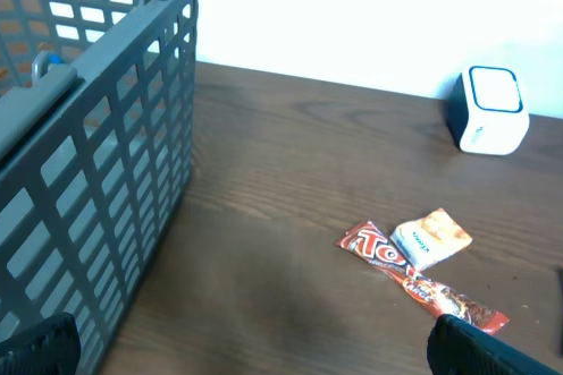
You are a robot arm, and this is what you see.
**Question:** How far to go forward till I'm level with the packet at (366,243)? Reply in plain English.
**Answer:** The along-axis distance from the fingertips to the packet at (366,243) works out to 279 mm.

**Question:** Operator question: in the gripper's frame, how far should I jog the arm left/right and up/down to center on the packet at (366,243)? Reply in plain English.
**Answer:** To center the packet at (366,243) on the tool axis, the gripper moves 128 mm to the right and 147 mm down.

